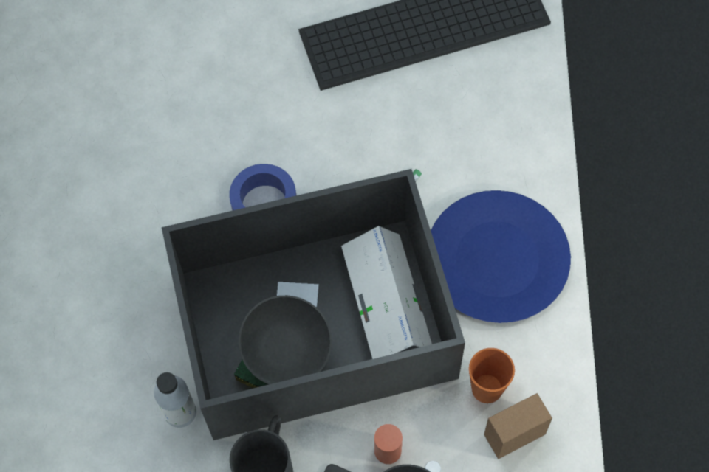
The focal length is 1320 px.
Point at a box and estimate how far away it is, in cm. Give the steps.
Location: (385, 293)
Edge pixels: (356, 299), (412, 283)
Size in the image = √((412 − 356)² + (299 − 283)²) = 58 px
True size ≈ 9.4 cm
Distance = focal length × true size ÷ size in the image = 1320 × 9.4 ÷ 58 = 213.9 cm
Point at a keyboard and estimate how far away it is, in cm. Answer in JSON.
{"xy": [410, 35], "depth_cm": 236.1}
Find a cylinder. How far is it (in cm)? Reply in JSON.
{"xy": [388, 444], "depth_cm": 199.1}
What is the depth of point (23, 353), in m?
2.14
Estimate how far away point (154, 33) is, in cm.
239.0
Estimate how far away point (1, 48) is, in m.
2.38
